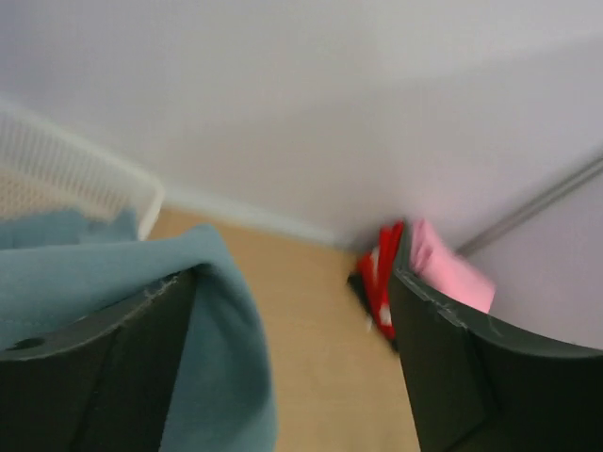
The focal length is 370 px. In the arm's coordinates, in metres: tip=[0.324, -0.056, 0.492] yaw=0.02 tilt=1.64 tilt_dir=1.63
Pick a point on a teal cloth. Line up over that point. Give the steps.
Teal cloth: at (68, 266)
Going straight down, the gripper lands: below the image
Gap right in the image ~ -0.075 m
Gap up in the image ~ -0.015 m, ignoring height (the point only appears above the landing spot because of the viewpoint)
Image right, in the arm's axes = (cos(yaw), sin(yaw)) = (cos(0.02), sin(0.02)) = (1.000, 0.020)
Image up, in the arm's axes = (-sin(yaw), cos(yaw)) = (-0.020, 1.000)
Move = gap right * image right + gap up * image up = -0.075 * (1.000, 0.020) + (-0.015) * (-0.020, 1.000) = (-0.075, -0.017) m
Target = tip + move = (0.324, -0.056) + (-0.075, -0.017) = (0.249, -0.073) m
Distance to move = sqrt((-0.075)**2 + (-0.017)**2) = 0.077 m
Already lined up (within 0.02 m)? 0.077 >= 0.02, so no
